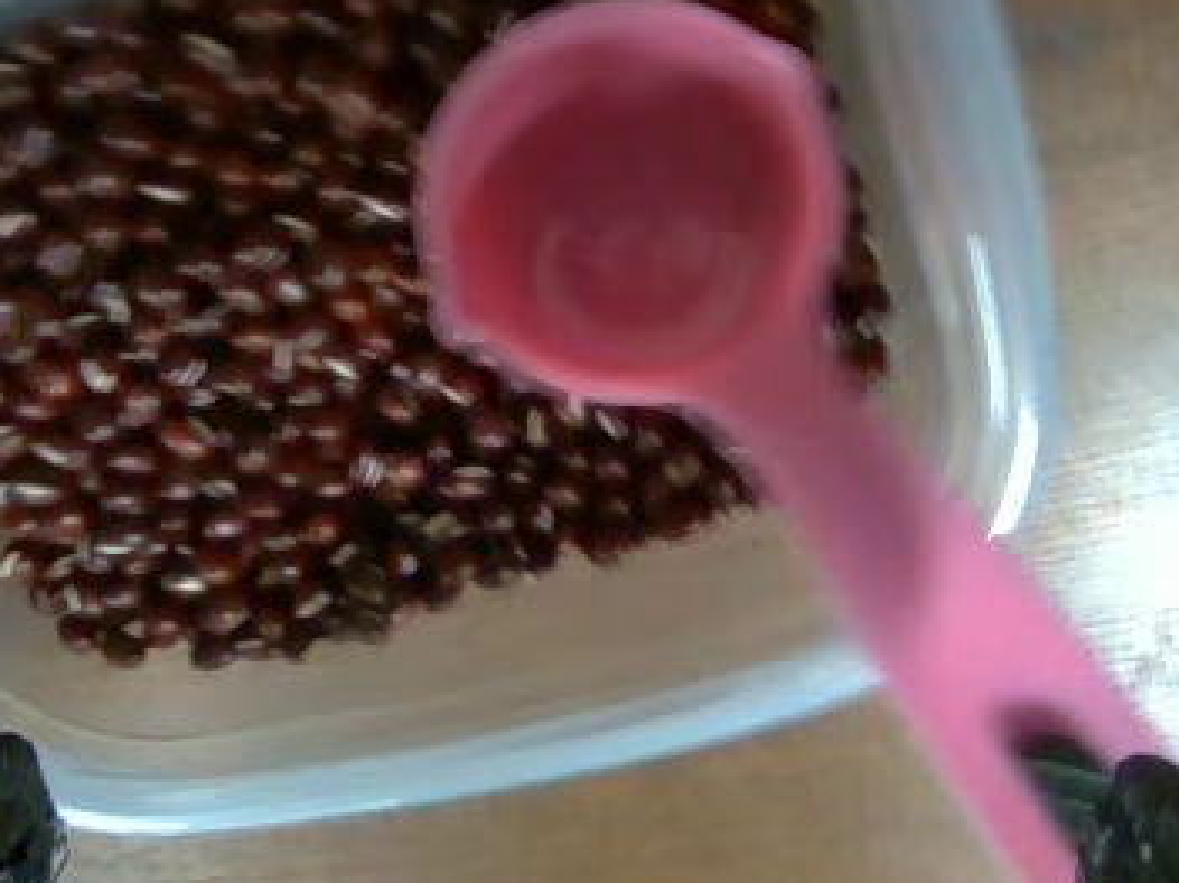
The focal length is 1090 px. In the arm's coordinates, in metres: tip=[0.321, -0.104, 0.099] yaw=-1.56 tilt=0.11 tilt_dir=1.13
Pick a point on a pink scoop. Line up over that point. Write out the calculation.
Pink scoop: pixel (633, 176)
Where the gripper would land: (632, 474)
Gap right in the image: about -0.001 m
Gap up in the image: about 0.043 m
Image right, in the arm's axes = (cos(yaw), sin(yaw)) = (cos(-1.56), sin(-1.56)) = (0.011, -1.000)
Image up, in the arm's axes = (-sin(yaw), cos(yaw)) = (1.000, 0.011)
Move = gap right * image right + gap up * image up = -0.001 * (0.011, -1.000) + 0.043 * (1.000, 0.011) = (0.043, 0.001) m
New position = tip + move = (0.321, -0.104) + (0.043, 0.001) = (0.364, -0.103) m
Distance to move = sqrt(0.043^2 + 0.001^2) = 0.043 m
Lined up before moving (within 0.02 m)? 0.043 >= 0.02, so no
